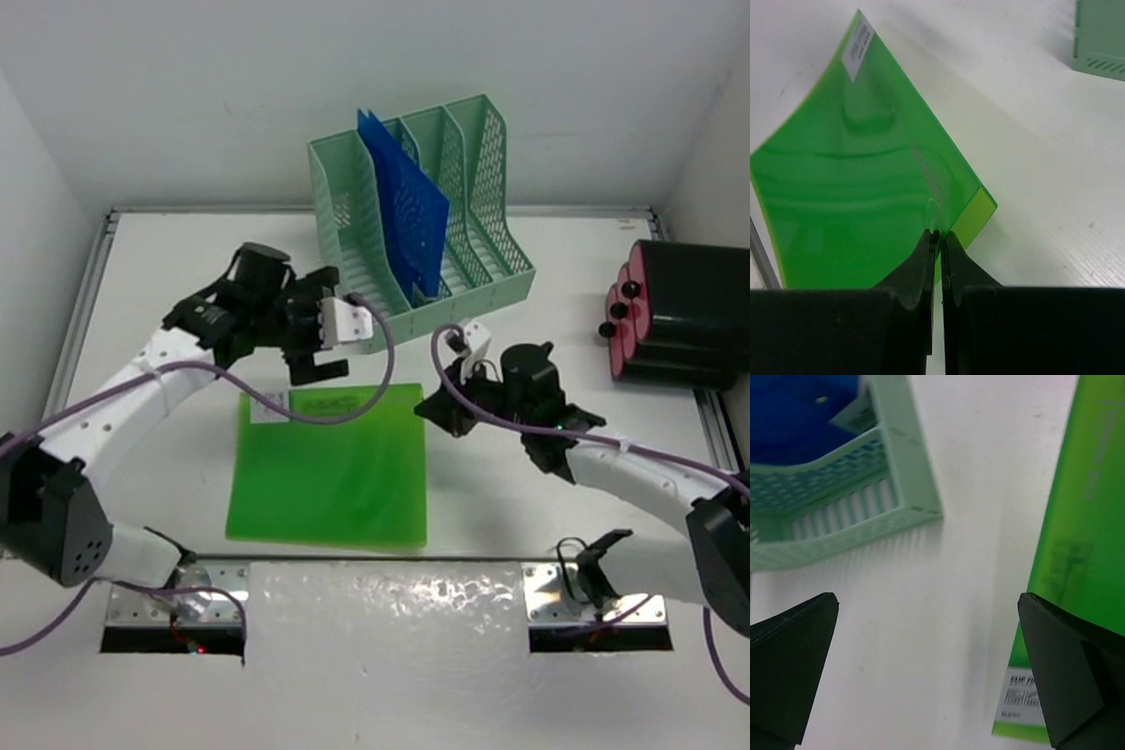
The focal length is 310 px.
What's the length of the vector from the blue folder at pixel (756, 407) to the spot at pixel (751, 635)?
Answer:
approx. 28.4 centimeters
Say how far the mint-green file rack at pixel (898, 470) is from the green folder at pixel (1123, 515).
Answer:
approx. 18.8 centimeters
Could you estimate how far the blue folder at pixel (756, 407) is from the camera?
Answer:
approx. 28.9 centimeters
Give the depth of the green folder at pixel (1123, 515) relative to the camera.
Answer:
approx. 18.6 centimeters
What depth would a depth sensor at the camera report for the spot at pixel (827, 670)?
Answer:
approx. 43.9 centimeters
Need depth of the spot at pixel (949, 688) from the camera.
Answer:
approx. 35.9 centimeters
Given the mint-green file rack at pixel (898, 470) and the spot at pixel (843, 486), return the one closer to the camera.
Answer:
the mint-green file rack at pixel (898, 470)
